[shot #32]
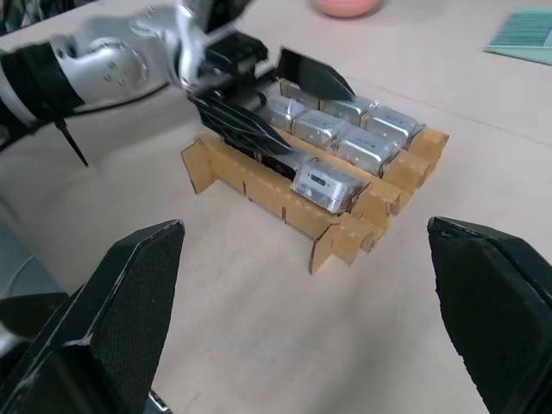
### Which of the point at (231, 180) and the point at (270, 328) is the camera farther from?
The point at (231, 180).

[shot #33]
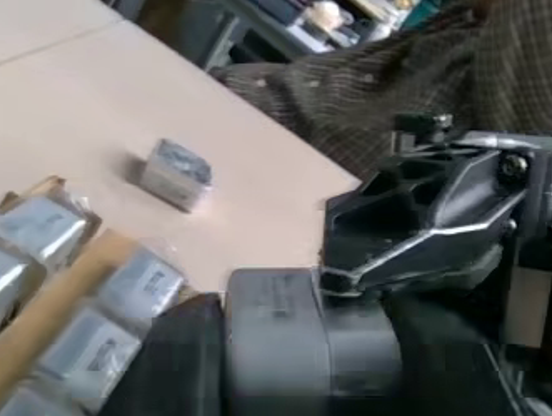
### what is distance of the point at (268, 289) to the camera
Roughly 3.7 inches.

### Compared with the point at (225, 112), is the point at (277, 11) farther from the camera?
Yes.

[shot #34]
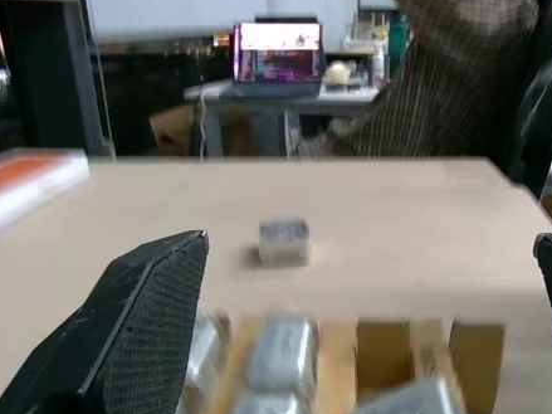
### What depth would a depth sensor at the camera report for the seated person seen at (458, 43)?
Roughly 30.7 inches.

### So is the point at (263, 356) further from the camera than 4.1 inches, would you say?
Yes.

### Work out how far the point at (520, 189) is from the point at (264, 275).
Roughly 13.8 inches.

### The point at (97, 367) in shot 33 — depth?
Roughly 7.7 inches.

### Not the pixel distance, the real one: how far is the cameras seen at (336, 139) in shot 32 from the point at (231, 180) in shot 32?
Roughly 3.9 inches.

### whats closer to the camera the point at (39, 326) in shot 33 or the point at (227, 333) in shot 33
The point at (227, 333) in shot 33.

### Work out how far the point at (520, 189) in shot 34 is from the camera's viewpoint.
Roughly 21.9 inches.

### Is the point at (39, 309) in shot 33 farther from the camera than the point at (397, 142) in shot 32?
No.

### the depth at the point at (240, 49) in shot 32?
Roughly 10.1 inches.

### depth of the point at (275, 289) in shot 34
Roughly 14.2 inches.

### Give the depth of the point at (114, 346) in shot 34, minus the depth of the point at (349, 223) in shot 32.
-7.0 inches.

